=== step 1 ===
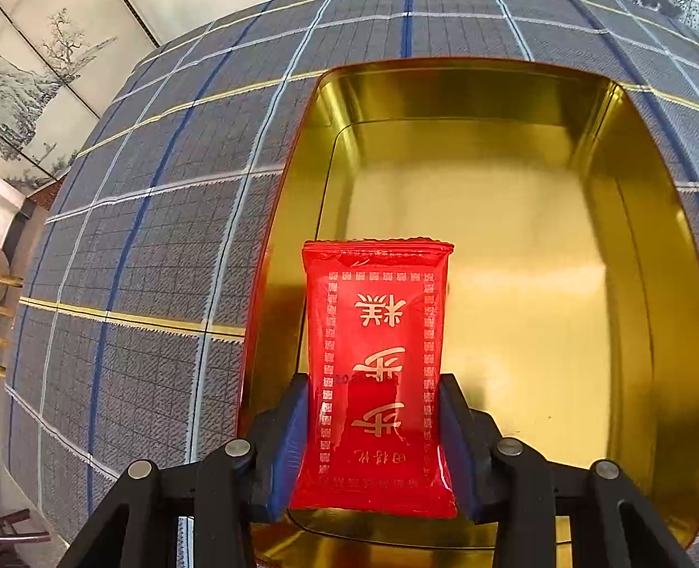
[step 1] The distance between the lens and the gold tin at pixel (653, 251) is 4.5 inches.
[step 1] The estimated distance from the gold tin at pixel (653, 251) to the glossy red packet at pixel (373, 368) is 5.7 inches.
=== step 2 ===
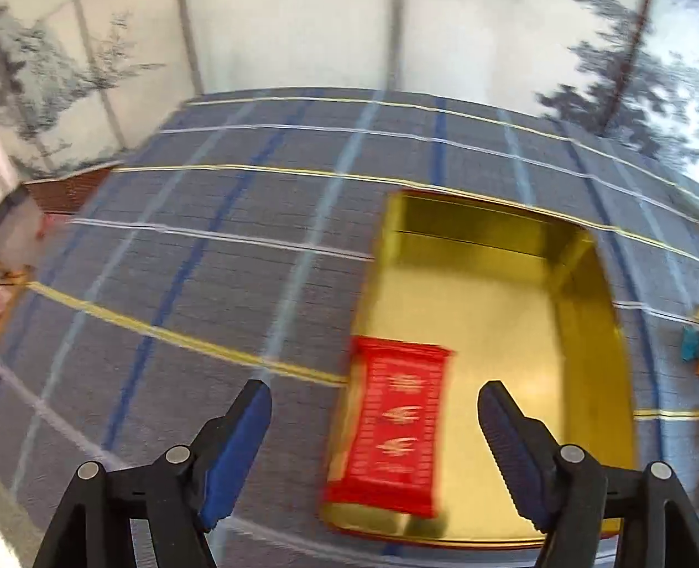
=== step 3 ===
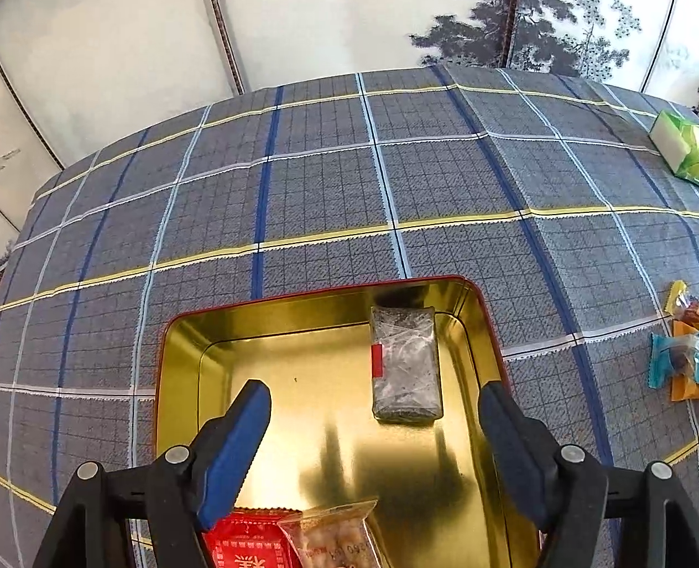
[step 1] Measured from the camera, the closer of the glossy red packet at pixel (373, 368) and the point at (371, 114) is the glossy red packet at pixel (373, 368).
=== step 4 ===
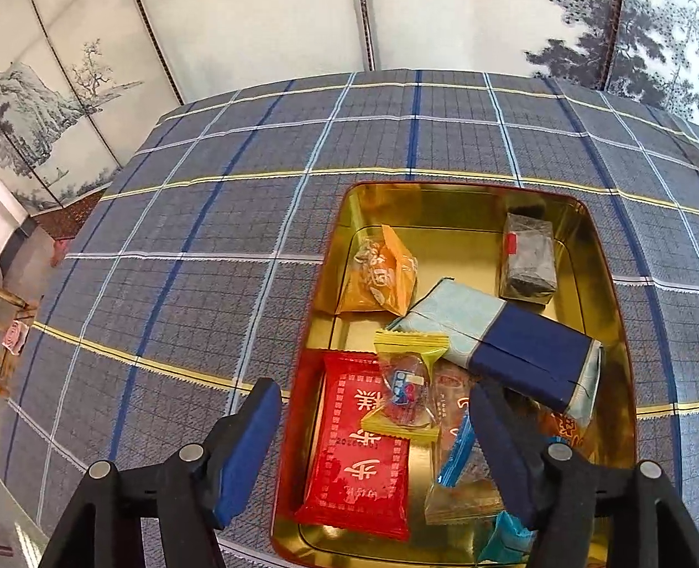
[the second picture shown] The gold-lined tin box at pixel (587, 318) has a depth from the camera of 8.7 inches.
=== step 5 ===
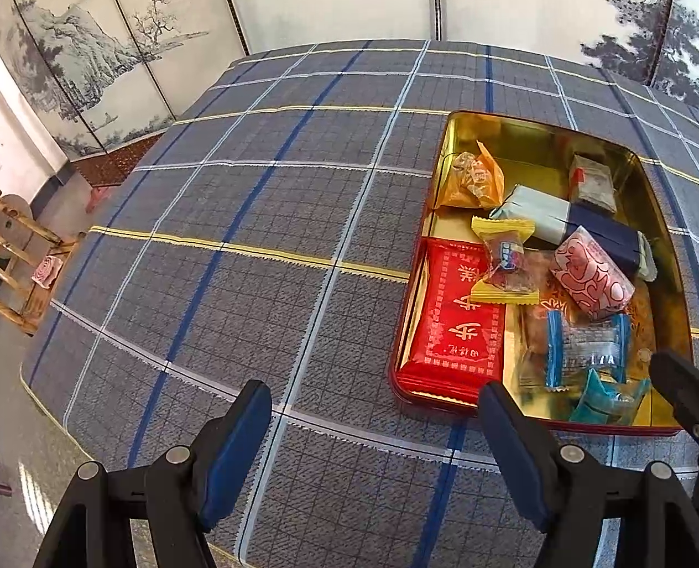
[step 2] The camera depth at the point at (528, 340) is 8.9 inches.
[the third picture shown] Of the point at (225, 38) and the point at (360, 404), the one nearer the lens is the point at (360, 404).
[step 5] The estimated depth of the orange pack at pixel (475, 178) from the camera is 8.8 inches.
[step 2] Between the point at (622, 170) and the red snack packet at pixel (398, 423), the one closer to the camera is the red snack packet at pixel (398, 423).
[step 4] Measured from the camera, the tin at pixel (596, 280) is 6.9 inches away.
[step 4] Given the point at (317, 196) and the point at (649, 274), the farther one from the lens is the point at (317, 196).
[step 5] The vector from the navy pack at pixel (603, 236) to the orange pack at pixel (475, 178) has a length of 3.9 inches.
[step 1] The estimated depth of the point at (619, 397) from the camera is 4.5 inches.
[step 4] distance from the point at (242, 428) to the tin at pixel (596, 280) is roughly 8.4 inches
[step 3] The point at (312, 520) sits 5.5 inches from the camera.
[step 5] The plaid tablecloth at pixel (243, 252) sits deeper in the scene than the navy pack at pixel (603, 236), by 3.4 inches.
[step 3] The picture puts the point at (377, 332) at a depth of 7.0 inches.
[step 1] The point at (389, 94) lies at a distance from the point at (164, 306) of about 7.4 inches.
